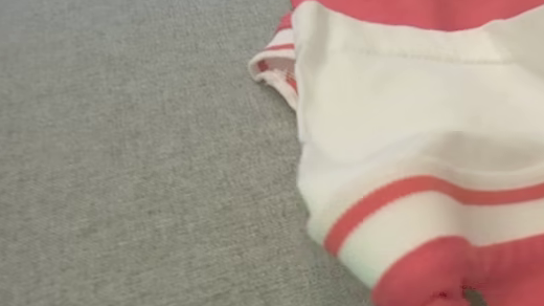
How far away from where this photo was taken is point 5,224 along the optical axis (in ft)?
0.567

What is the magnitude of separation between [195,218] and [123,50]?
9.6 centimetres

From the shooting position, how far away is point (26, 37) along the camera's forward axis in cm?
25.3

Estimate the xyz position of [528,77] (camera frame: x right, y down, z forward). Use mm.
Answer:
(83, -27, 162)

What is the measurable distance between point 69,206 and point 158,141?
1.30 inches

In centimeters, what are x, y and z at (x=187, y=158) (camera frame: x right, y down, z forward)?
(-2.5, 0.3, 17.8)

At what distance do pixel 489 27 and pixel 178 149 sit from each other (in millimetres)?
115

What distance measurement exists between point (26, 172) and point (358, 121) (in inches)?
4.17

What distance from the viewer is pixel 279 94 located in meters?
0.193

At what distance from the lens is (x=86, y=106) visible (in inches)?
8.16

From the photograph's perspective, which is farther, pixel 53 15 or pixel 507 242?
pixel 53 15

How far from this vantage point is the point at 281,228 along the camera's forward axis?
0.151 meters

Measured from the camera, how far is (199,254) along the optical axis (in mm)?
151

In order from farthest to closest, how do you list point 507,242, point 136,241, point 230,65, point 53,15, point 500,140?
point 53,15 > point 230,65 > point 136,241 > point 500,140 > point 507,242

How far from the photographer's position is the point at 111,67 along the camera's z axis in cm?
22.3

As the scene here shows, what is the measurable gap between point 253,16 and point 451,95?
0.104m

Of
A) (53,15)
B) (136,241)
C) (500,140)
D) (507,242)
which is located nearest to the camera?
(507,242)

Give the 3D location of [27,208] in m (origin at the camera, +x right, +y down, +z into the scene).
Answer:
(-0.070, 0.018, 0.176)

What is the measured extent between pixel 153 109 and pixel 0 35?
9.7 centimetres

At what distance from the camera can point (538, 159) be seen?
0.437ft

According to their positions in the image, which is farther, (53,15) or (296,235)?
(53,15)

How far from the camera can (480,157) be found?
13.3cm

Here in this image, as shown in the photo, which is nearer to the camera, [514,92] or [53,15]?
[514,92]
